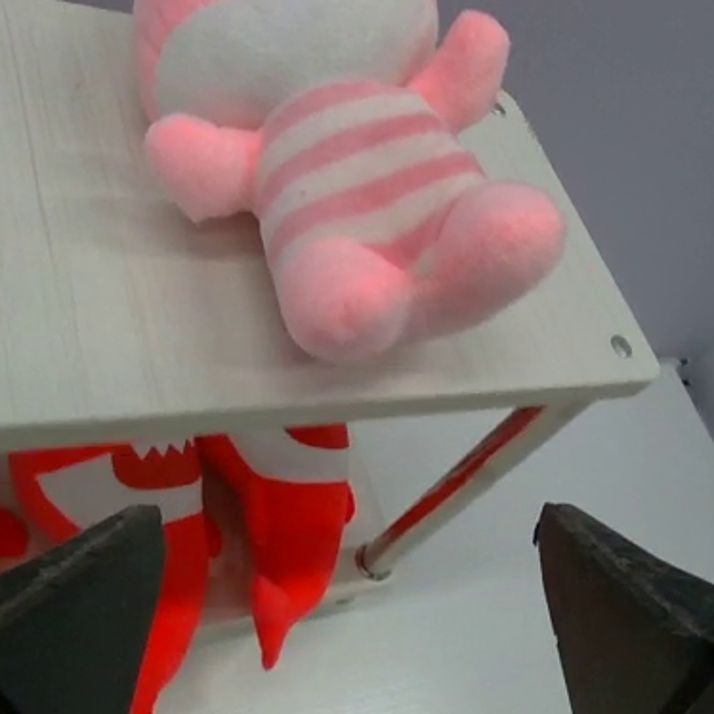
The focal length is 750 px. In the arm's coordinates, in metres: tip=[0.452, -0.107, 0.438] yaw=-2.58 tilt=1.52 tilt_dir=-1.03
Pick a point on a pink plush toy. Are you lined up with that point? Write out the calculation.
Pink plush toy: pixel (308, 104)
Going straight down, the gripper lands at: (244, 645)
Gap right in the image ≈ -0.013 m (measured in the arm's xy plane; from this camera angle, the point appears right of the landing spot)
Gap up in the image ≈ 0.159 m
Image right, in the arm's axes = (cos(yaw), sin(yaw)) = (cos(-2.58), sin(-2.58)) = (-0.846, -0.533)
Image up, in the arm's axes = (-sin(yaw), cos(yaw)) = (0.533, -0.846)
Move = gap right * image right + gap up * image up = -0.013 * (-0.846, -0.533) + 0.159 * (0.533, -0.846) = (0.096, -0.128) m
New position = tip + move = (0.452, -0.107) + (0.096, -0.128) = (0.548, -0.235) m
Length of the move = sqrt(0.096^2 + (-0.128)^2) = 0.160 m
Lined up (within 0.02 m)? 0.160 >= 0.02, so no
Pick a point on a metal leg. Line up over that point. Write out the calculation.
Metal leg: pixel (529, 428)
Going straight down, the gripper lands at: (244, 645)
Gap right in the image ≈ 0.156 m
Gap up in the image ≈ 0.162 m
Image right, in the arm's axes = (cos(yaw), sin(yaw)) = (cos(-2.58), sin(-2.58)) = (-0.846, -0.533)
Image up, in the arm's axes = (-sin(yaw), cos(yaw)) = (0.533, -0.846)
Move = gap right * image right + gap up * image up = 0.156 * (-0.846, -0.533) + 0.162 * (0.533, -0.846) = (-0.046, -0.220) m
New position = tip + move = (0.452, -0.107) + (-0.046, -0.220) = (0.406, -0.327) m
Length of the move = sqrt((-0.046)^2 + (-0.220)^2) = 0.225 m
Lined up to begin with (within 0.02 m)? 0.225 >= 0.02, so no
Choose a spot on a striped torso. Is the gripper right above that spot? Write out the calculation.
Striped torso: pixel (363, 165)
Going straight down, the gripper lands at: (244, 645)
Gap right in the image ≈ 0.006 m
Gap up in the image ≈ 0.138 m
Image right, in the arm's axes = (cos(yaw), sin(yaw)) = (cos(-2.58), sin(-2.58)) = (-0.846, -0.533)
Image up, in the arm's axes = (-sin(yaw), cos(yaw)) = (0.533, -0.846)
Move = gap right * image right + gap up * image up = 0.006 * (-0.846, -0.533) + 0.138 * (0.533, -0.846) = (0.068, -0.120) m
New position = tip + move = (0.452, -0.107) + (0.068, -0.120) = (0.520, -0.227) m
Length of the move = sqrt(0.068^2 + (-0.120)^2) = 0.138 m
Lined up (within 0.02 m)? 0.138 >= 0.02, so no
